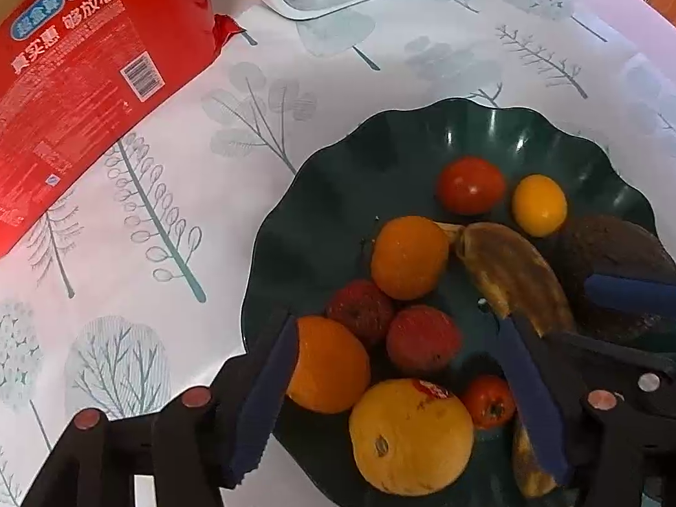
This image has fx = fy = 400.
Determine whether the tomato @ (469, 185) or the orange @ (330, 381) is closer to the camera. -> orange
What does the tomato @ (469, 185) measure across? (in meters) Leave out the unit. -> 0.033
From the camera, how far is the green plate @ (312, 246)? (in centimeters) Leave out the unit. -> 20.1
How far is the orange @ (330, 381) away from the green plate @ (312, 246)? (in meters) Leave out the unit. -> 0.074
